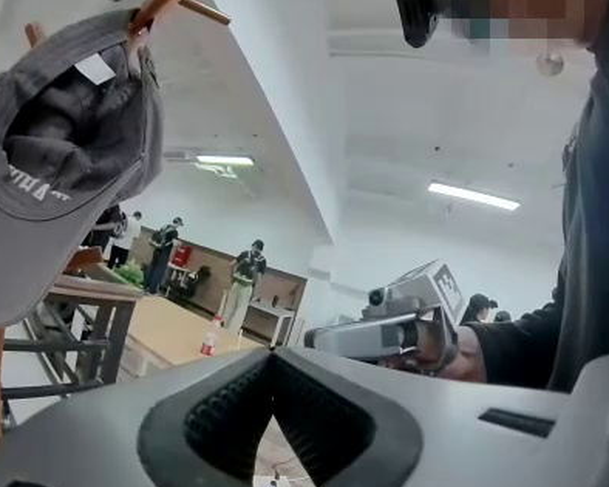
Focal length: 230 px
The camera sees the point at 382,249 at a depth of 394.3 cm.
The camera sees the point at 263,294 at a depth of 442.4 cm.
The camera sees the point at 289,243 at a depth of 448.7 cm.
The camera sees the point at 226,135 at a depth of 372.2 cm.
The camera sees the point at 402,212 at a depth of 400.3 cm.
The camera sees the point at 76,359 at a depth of 100.9 cm.
